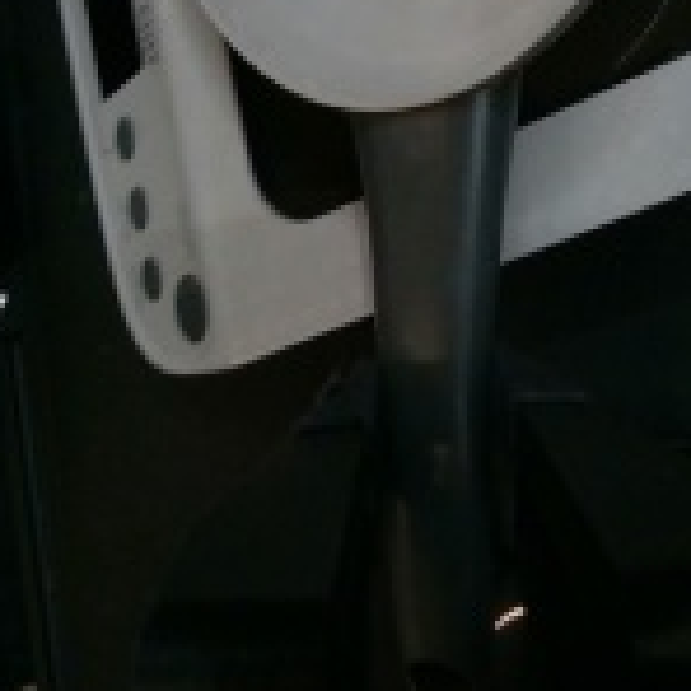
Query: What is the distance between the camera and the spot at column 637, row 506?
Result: 86 mm
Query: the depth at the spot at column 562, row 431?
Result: 105 mm
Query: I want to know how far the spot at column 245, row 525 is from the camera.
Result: 92 mm
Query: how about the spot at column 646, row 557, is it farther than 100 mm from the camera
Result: no
